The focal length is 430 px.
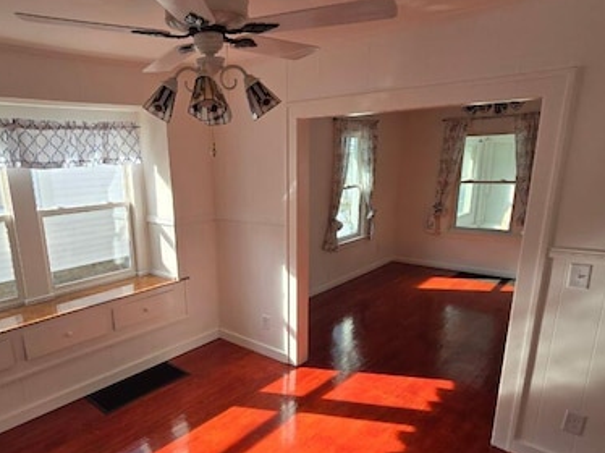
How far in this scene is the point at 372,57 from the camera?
2.84m

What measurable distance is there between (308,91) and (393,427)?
2298mm

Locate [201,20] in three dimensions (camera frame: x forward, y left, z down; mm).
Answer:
(1361, 322, -613)

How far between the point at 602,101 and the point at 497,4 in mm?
659

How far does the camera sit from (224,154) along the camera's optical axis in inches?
145

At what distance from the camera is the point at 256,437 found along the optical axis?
257 cm

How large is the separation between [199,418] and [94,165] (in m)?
2.09

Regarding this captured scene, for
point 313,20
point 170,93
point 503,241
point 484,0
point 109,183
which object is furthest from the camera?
point 503,241

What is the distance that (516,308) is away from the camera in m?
2.57

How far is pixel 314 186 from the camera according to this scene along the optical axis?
5.38m

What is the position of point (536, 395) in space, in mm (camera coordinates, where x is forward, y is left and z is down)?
(2570, -1262, 962)

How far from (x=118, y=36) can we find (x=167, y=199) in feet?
4.38

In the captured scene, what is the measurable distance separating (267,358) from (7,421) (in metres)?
2.03

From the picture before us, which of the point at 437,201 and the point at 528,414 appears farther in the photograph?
the point at 437,201

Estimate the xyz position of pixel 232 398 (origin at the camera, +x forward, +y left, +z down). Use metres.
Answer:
(2.99, 0.53, 1.27)

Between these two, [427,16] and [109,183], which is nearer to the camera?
[427,16]

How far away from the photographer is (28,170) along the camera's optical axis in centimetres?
289

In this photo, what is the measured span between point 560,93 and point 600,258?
798mm

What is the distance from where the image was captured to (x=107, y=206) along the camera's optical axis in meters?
3.43

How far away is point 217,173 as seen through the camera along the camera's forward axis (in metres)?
3.74

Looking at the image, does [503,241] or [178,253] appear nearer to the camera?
[178,253]

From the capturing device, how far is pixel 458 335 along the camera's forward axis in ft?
14.1

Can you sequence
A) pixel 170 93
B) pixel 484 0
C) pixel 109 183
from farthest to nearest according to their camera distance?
pixel 109 183
pixel 484 0
pixel 170 93
